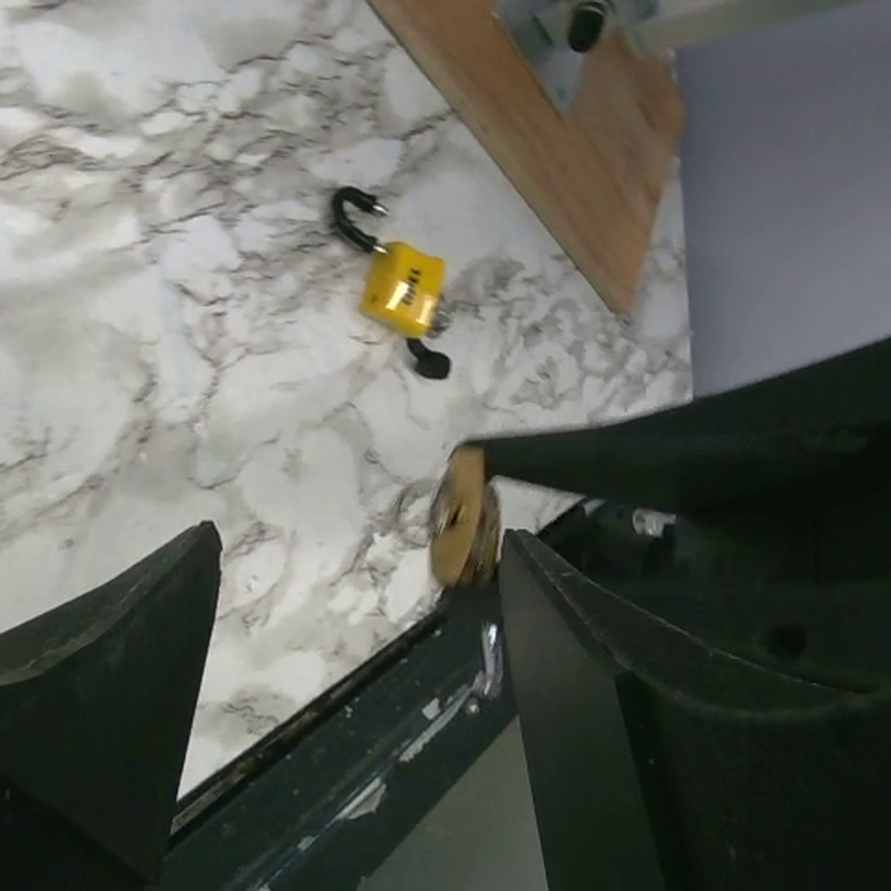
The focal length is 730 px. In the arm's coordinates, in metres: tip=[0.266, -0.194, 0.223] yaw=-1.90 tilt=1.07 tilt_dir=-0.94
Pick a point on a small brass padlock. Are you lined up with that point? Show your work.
Small brass padlock: at (405, 283)
Where the gripper would land if lowered vertically: (1, 475)
Error right in the picture ≈ 0.208 m
Error up in the picture ≈ 0.095 m
Picture right, in the arm's axes = (cos(yaw), sin(yaw)) = (cos(-1.90), sin(-1.90)) = (-0.323, -0.946)
Picture up, in the arm's axes = (-sin(yaw), cos(yaw)) = (0.946, -0.323)
Move = error right × picture right + error up × picture up = 0.208 × (-0.323, -0.946) + 0.095 × (0.946, -0.323) = (0.023, -0.227) m
Goal = tip + move = (0.266, -0.194) + (0.023, -0.227) = (0.289, -0.421) m
Distance to move = √(0.023² + (-0.227)²) = 0.228 m
Lined up (within 0.02 m)? 0.228 ≥ 0.02, so no
